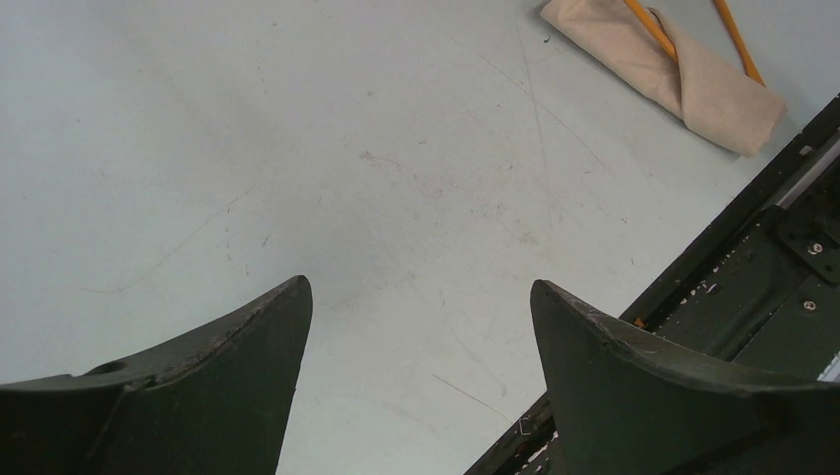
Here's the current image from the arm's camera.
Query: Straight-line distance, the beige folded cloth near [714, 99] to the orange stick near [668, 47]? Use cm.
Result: 7.1 cm.
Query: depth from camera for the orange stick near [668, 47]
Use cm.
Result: 43.1 cm.
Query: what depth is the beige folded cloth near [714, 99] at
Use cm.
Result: 41.9 cm.
